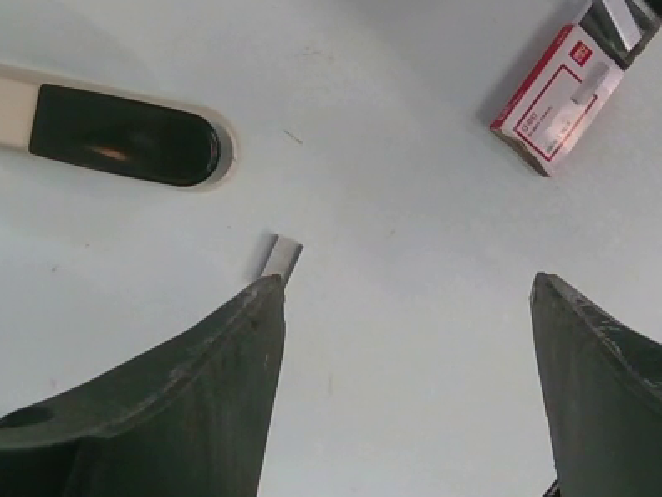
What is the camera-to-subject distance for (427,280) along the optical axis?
1.053 feet

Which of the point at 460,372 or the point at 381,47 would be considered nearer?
the point at 381,47

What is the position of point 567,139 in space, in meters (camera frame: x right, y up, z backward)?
(0.119, 0.055, -0.315)

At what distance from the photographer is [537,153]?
1.023 ft

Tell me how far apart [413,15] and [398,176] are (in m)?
0.076

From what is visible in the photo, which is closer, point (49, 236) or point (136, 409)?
point (136, 409)

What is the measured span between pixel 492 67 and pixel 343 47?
7.4 centimetres

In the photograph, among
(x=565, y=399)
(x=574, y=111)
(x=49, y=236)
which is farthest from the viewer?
(x=574, y=111)

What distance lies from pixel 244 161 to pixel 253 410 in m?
0.184

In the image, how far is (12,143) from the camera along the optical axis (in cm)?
23.7

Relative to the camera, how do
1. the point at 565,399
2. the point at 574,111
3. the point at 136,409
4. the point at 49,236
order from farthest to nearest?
the point at 574,111 > the point at 49,236 > the point at 565,399 > the point at 136,409

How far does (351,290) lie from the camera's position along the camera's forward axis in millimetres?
315

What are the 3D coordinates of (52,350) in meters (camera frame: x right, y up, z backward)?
(-0.117, -0.043, -0.295)

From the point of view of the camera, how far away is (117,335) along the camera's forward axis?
0.299 metres

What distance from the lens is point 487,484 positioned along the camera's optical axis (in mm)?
346

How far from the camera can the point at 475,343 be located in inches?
13.05

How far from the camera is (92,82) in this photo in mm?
281

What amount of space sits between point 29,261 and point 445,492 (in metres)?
0.228

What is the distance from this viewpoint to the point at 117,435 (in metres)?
0.074

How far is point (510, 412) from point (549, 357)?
0.226 meters

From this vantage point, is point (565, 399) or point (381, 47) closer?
point (565, 399)

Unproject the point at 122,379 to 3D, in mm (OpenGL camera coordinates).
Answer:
(-29, -18, -97)

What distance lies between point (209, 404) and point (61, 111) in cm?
16.7
